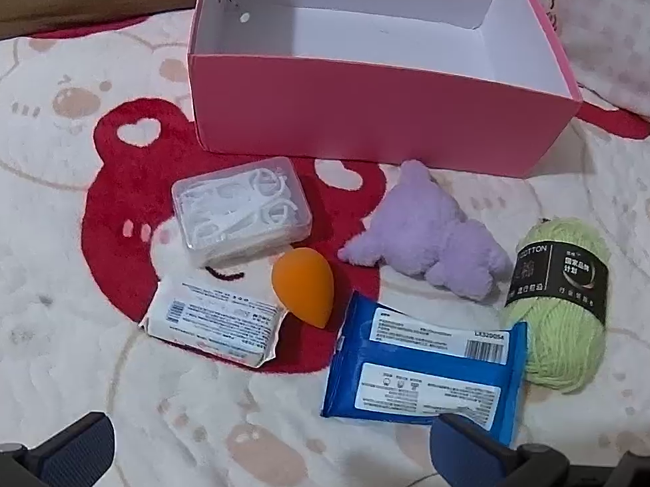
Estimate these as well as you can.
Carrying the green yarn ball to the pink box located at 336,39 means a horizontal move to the left in the frame.
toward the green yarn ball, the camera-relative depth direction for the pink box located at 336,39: closer
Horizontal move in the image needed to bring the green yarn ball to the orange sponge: left.
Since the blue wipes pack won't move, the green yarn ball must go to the left in the image to meet it.
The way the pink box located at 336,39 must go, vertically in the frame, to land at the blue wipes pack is down.
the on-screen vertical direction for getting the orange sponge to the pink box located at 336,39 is up
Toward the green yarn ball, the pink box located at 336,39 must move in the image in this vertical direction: down.
